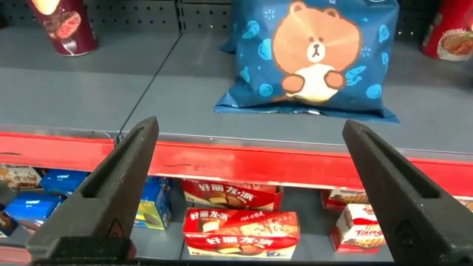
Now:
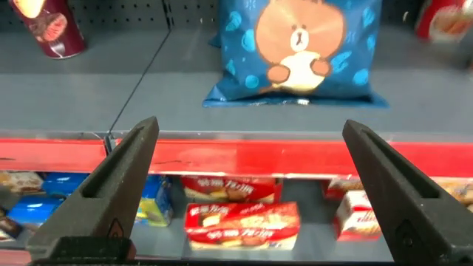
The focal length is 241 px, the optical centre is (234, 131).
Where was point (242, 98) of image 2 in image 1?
[254, 106]
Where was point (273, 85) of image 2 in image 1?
[286, 94]
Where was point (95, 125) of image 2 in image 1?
[105, 124]
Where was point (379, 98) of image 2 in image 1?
[390, 113]
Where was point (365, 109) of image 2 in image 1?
[375, 123]
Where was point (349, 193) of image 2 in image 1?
[349, 205]
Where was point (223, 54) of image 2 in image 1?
[238, 61]
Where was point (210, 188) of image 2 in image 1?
[210, 193]
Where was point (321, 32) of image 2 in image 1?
[337, 46]
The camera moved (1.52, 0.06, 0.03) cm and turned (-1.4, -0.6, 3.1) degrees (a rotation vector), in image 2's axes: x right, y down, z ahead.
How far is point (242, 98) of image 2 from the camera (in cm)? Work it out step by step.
Match in image 1: (254, 106)
Lens distortion: small
Without the rotation = (254, 106) rotated by (1.4, 0.6, -3.1) degrees = (255, 99)
Disparity in x = 255 − 242 = 13 px
Pixels from centre = 255 − 234 = 21 px
Depth = (focal length × move right − pixels from centre × move ahead) / disparity = (241 × 1.52 − 21 × 0.03) / 13 = (366.32 − 0.63) / 13 = 365.69 / 13 = 28.1 cm
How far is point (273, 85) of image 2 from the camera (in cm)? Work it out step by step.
Match in image 1: (286, 94)
Lens distortion: small
Without the rotation = (286, 94) rotated by (1.4, 0.6, -3.1) degrees = (287, 85)
Disparity in x = 287 − 273 = 14 px
Pixels from centre = 287 − 234 = 53 px
Depth = (focal length × move right − pixels from centre × move ahead) / disparity = (241 × 1.52 − 53 × 0.03) / 14 = (366.32 − 1.59) / 14 = 364.73 / 14 = 26.1 cm
